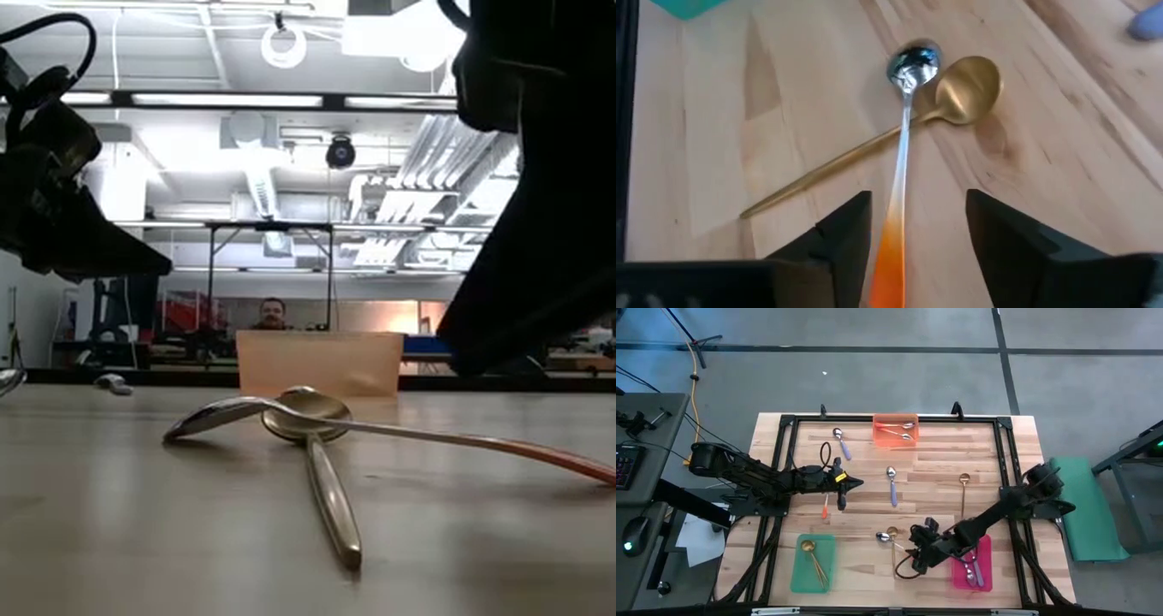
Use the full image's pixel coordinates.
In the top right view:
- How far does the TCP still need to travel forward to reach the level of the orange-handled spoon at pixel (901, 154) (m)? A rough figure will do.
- About 0.06 m.
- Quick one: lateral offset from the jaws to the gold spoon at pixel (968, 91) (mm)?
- Right: 32 mm.
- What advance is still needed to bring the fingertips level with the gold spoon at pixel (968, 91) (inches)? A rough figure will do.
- About 3 in.
